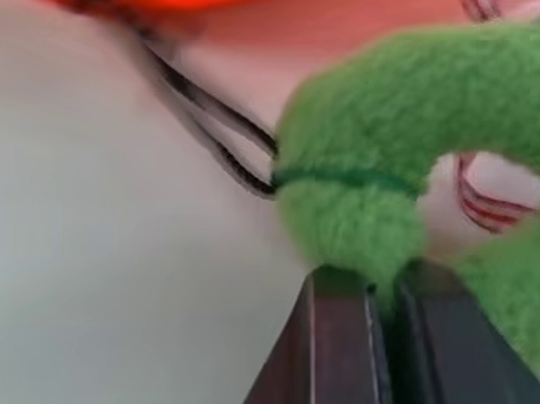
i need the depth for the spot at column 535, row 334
around 9.2 cm

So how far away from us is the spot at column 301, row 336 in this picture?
around 7.4 cm

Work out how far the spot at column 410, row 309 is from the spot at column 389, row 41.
around 4.0 cm

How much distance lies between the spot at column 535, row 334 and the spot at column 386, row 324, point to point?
around 2.4 cm

